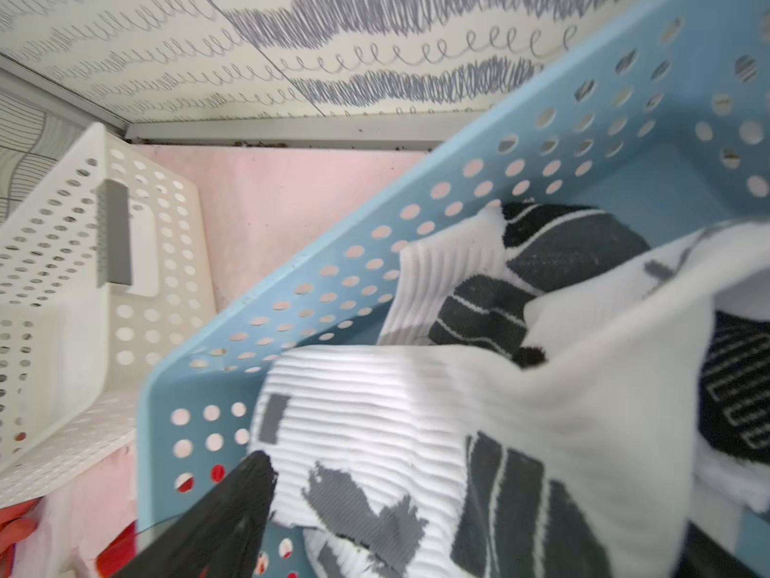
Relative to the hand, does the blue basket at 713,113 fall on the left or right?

Right, that's it.

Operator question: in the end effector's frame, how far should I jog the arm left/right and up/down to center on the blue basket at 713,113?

Move the gripper 11.4 cm to the right and 8.7 cm up.

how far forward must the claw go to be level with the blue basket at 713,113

Still 8.0 cm.

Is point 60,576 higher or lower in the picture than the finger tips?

Point 60,576 is lower in the picture.

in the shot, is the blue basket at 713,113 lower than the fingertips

No.

